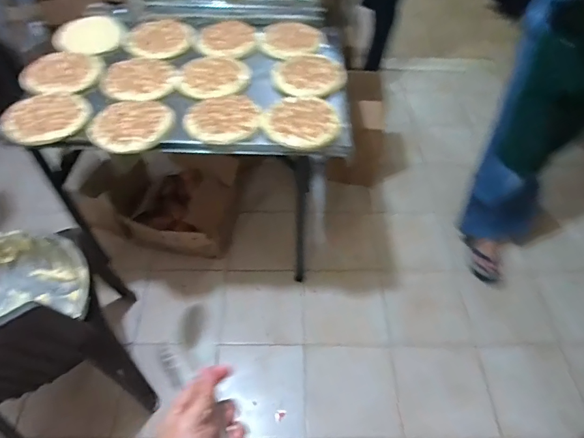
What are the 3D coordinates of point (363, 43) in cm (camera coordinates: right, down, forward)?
(40.2, -98.6, 234.0)

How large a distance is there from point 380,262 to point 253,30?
38.53 inches

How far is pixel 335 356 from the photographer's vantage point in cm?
145.8

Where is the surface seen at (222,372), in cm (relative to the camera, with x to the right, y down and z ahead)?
(-6.6, 14.6, 39.6)

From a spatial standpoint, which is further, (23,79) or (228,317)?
(228,317)

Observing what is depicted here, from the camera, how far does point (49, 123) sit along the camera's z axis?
1.081m

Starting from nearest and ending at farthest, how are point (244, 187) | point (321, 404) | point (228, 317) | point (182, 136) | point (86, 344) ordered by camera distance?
point (86, 344), point (182, 136), point (321, 404), point (228, 317), point (244, 187)

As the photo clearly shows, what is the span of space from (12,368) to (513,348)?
58.52 inches

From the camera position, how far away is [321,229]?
172.4cm

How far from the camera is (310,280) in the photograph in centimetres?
162.7

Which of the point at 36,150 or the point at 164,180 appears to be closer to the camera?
the point at 36,150

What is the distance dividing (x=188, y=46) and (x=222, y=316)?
953 millimetres

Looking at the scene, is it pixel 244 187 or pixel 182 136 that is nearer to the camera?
pixel 182 136

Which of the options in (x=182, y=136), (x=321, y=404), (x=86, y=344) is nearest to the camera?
(x=86, y=344)

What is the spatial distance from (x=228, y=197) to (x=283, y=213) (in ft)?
0.775

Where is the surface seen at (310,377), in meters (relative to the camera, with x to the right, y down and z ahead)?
(0.064, 0.543, 1.422)

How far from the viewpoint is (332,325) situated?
151.6cm

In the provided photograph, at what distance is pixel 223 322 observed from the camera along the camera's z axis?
5.056ft

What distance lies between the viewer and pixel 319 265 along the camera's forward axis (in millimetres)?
1664

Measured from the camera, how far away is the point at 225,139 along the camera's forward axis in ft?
3.474

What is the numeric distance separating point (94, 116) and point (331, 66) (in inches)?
27.00

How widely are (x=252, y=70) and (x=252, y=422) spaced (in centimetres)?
109.7

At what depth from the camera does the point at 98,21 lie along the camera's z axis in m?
1.374
